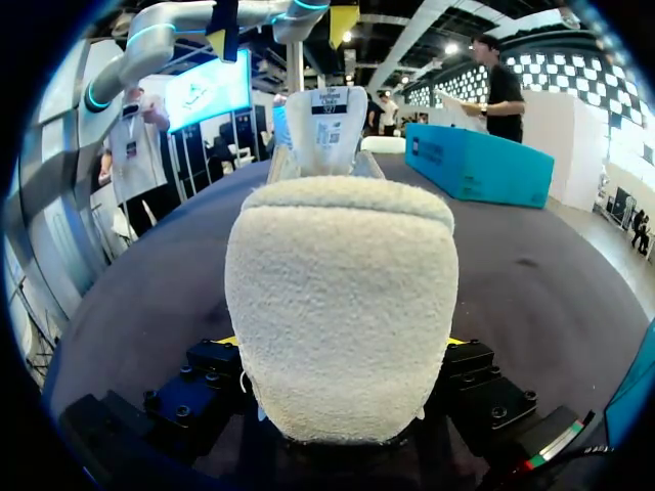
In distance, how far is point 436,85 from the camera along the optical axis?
4.993 m

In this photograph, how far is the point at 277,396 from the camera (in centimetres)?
5.3

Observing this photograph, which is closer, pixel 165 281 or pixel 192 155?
pixel 165 281

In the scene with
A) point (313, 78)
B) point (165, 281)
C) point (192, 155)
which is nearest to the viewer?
point (165, 281)

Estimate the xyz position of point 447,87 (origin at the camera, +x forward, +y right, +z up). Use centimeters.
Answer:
(488.3, 346.0, 535.7)

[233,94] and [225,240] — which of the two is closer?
[225,240]

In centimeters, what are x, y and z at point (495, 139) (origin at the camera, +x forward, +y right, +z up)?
(28.5, 28.7, 20.8)

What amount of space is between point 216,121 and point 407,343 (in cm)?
418.6

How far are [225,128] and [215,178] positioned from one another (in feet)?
4.096

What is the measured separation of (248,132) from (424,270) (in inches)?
195.99

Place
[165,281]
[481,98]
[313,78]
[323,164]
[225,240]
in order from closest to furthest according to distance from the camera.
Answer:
[323,164], [165,281], [225,240], [481,98], [313,78]

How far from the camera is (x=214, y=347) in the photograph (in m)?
0.070

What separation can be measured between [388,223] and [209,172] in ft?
11.207

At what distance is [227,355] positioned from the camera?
0.067 meters

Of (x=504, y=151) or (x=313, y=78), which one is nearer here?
(x=504, y=151)

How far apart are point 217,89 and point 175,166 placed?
1.065 metres

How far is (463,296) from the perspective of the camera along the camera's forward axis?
0.545 feet

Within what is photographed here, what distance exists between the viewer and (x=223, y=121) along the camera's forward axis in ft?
10.051

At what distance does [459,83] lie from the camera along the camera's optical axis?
4.530 metres

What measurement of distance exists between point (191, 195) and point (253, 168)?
221.6 centimetres

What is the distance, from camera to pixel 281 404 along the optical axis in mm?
53

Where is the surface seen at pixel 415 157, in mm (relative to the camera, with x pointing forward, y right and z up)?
(555, 211, 272)

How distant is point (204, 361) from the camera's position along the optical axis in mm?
61
